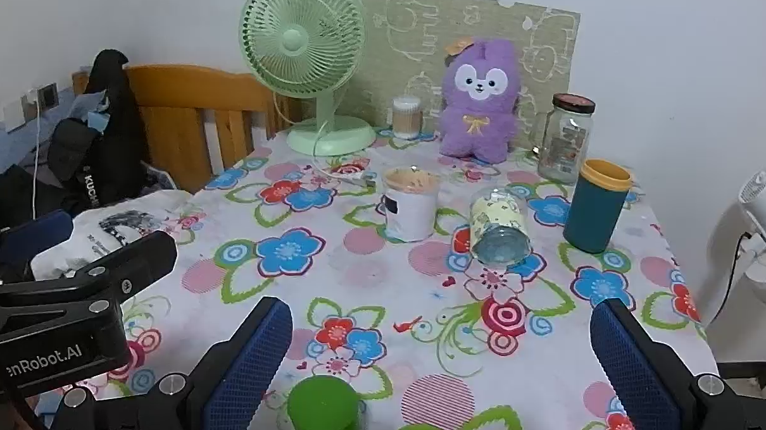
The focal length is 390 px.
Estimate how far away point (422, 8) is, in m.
0.683
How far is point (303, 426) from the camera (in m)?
0.207
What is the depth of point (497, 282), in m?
0.414
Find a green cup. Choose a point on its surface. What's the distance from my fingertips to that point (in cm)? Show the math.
Where the fingertips would meet: at (444, 301), depth: about 12.9 cm
Green cup: at (602, 183), depth: about 42.7 cm
Forward = object depth - fingertip depth = 42.7 - 12.9 = 29.8 cm
Right of the fingertips: about 18.7 cm
Down from the fingertips: about -4.9 cm
Total distance = sqrt(forward^2 + right^2 + down^2) = sqrt(29.8^2 + 18.7^2 + (-4.9)^2) = 35.5 cm
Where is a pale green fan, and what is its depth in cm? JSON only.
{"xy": [304, 21], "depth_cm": 51.7}
